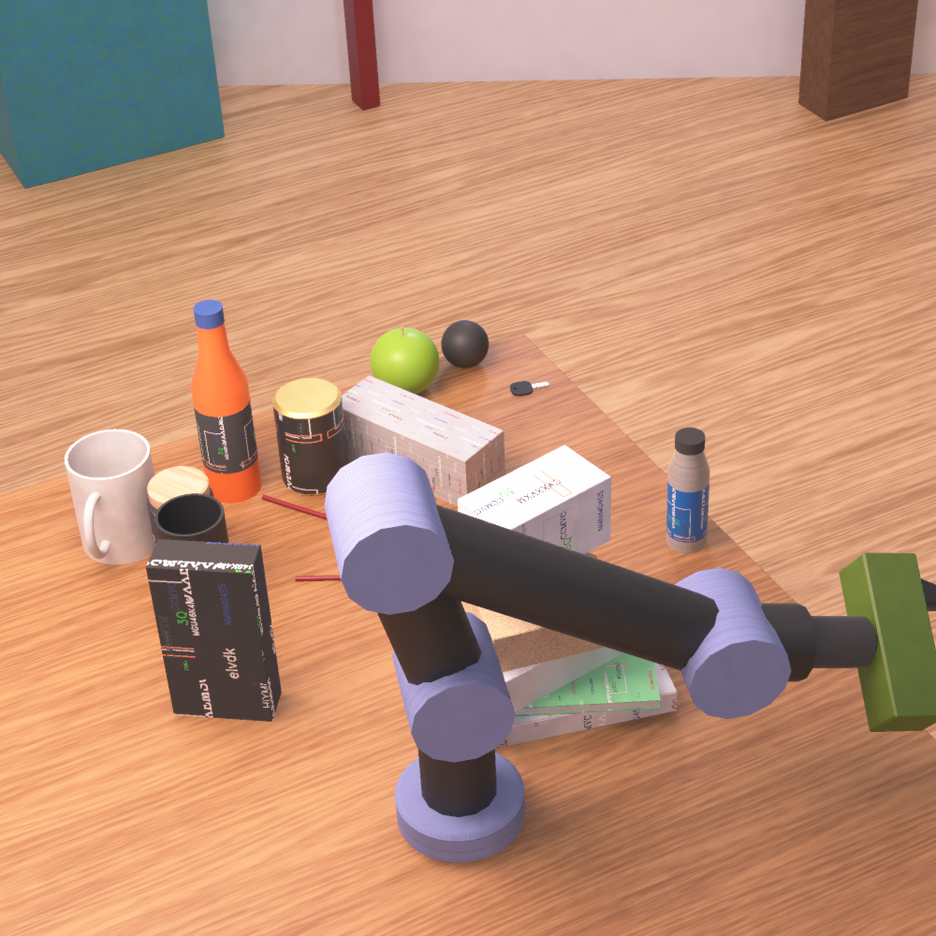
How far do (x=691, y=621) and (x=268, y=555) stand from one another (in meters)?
0.583

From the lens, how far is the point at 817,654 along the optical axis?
157.3cm

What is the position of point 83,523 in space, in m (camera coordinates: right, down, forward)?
(-0.387, 0.056, 1.879)

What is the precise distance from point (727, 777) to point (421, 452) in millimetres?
519

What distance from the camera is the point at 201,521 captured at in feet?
6.161

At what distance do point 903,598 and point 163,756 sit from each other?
68.4 centimetres

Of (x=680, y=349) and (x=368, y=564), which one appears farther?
(x=680, y=349)

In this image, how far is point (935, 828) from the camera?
5.290 feet

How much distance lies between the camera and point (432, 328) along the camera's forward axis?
355.7 centimetres

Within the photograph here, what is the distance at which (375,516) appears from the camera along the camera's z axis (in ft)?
4.574

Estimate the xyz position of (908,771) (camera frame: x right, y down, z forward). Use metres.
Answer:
(0.393, 0.271, 1.667)

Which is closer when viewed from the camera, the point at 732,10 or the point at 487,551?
the point at 487,551

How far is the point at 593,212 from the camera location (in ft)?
12.749

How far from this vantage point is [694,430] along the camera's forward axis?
1.867 m

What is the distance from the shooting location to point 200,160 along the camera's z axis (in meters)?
4.151

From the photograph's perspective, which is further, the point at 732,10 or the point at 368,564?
the point at 732,10

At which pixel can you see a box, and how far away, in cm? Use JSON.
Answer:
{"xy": [215, 629], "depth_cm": 168.9}

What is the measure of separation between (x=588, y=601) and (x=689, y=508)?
433 mm
